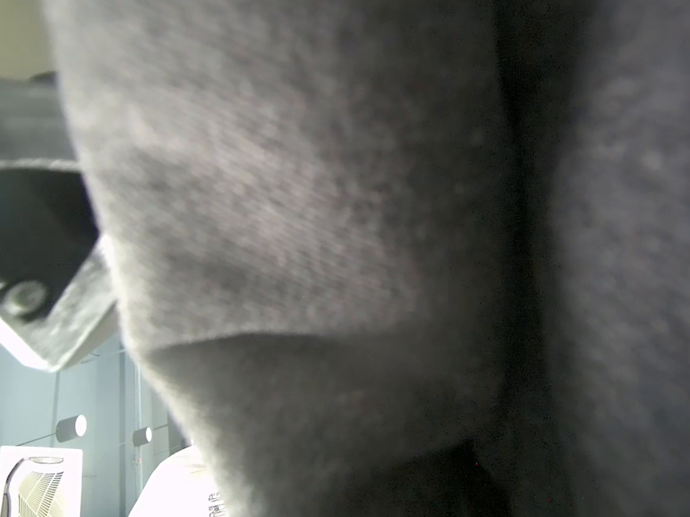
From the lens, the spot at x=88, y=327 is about 8.9 cm away.
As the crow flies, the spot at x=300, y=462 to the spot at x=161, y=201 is 4.7 cm.
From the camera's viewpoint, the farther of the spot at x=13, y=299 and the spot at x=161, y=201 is the spot at x=13, y=299.
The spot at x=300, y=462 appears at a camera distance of 6.6 cm.
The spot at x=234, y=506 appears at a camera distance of 6.7 cm.
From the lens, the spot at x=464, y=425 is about 7.1 cm away.
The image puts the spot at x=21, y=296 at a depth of 8.2 cm.
